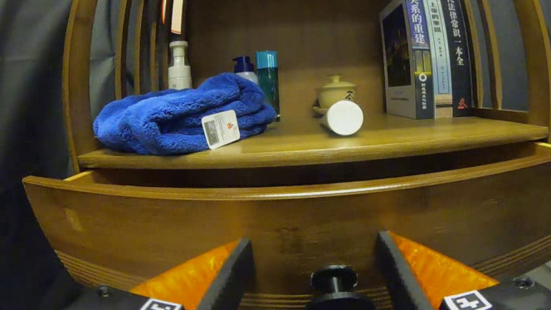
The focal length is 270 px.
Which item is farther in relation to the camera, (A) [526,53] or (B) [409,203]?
(A) [526,53]

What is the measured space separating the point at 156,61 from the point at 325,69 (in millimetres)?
371

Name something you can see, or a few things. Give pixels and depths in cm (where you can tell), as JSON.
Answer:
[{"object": "countertop", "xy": [313, 144]}, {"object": "brown wooden drawer", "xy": [313, 223], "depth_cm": 15.2}]

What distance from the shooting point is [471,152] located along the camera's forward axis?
0.761 ft

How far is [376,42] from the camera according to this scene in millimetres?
553

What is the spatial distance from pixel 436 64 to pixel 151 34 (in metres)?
0.522

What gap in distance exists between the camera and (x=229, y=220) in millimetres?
157

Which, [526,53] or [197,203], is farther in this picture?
[526,53]

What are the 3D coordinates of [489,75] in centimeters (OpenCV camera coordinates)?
(32.9, -13.7, 30.8)

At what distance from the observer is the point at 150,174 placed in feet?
0.888

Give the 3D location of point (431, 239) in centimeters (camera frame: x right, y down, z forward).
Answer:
(10.0, 6.7, 15.0)

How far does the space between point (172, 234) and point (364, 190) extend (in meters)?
0.126

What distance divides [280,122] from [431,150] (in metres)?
0.329

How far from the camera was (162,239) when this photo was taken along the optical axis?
0.167 meters

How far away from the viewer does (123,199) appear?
0.165 m

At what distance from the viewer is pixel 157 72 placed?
467 mm

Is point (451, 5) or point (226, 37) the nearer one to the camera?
point (451, 5)

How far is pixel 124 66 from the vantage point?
0.361 meters
